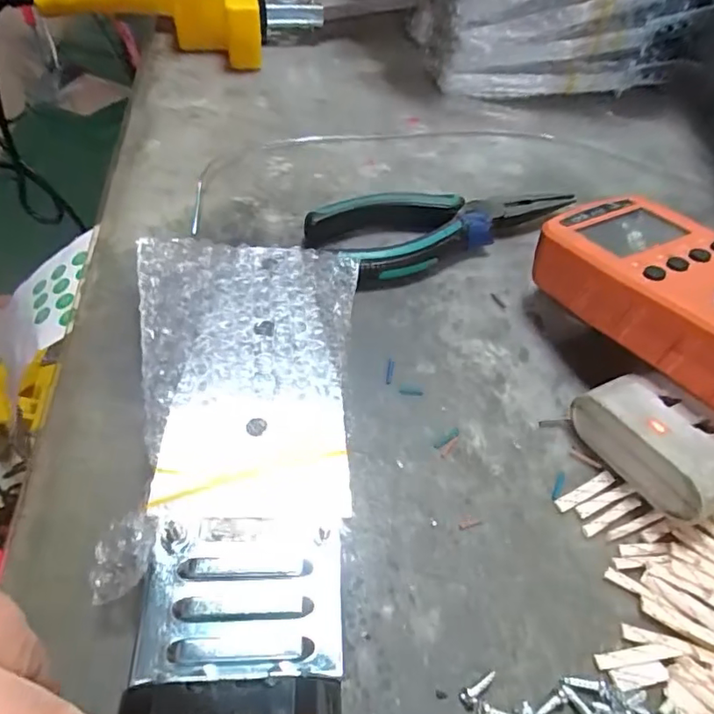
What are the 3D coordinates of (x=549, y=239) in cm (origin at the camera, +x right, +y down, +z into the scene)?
(8.9, -5.4, 25.3)

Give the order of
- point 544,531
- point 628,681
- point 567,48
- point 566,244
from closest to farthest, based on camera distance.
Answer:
point 628,681, point 544,531, point 566,244, point 567,48

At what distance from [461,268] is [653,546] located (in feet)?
0.529

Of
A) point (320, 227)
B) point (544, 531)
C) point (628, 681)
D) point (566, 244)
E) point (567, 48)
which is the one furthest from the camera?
point (567, 48)

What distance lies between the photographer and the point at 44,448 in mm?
218

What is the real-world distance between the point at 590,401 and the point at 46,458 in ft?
0.731

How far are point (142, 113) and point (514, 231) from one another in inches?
9.80

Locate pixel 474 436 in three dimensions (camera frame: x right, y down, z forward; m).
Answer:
(0.051, 0.035, 0.238)

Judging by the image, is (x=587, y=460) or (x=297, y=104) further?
(x=297, y=104)

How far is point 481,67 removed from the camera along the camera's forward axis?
386mm

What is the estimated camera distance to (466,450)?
0.234 metres

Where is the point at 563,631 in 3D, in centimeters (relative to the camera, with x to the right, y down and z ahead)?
(7.4, 9.8, 19.5)

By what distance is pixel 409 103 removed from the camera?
0.401 meters

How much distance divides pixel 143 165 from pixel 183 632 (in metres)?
0.272

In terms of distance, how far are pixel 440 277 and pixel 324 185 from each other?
0.098 m

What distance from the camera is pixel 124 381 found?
0.795ft

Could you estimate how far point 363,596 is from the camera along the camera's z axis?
196mm

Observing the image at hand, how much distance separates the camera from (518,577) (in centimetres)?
20.4

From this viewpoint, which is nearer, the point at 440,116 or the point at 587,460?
the point at 587,460

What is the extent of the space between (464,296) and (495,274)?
0.024 m

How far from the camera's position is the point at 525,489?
0.225 m

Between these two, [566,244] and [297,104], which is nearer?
[566,244]

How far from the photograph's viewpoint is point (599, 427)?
23.0cm
